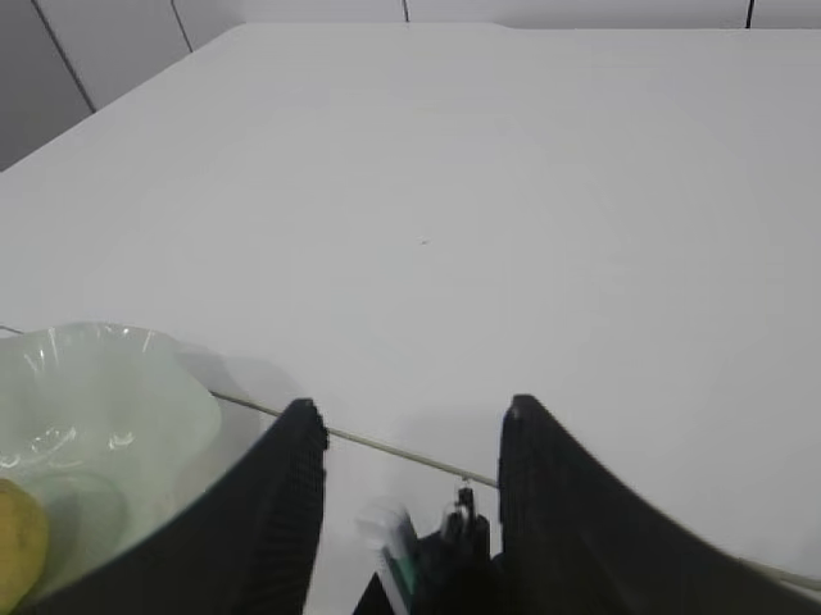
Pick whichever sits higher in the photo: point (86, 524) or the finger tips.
The finger tips
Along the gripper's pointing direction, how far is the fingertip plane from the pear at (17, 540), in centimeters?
Roughly 11.2 cm
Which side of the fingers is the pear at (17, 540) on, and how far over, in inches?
Left 6.7 in
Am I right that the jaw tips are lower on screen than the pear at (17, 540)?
No
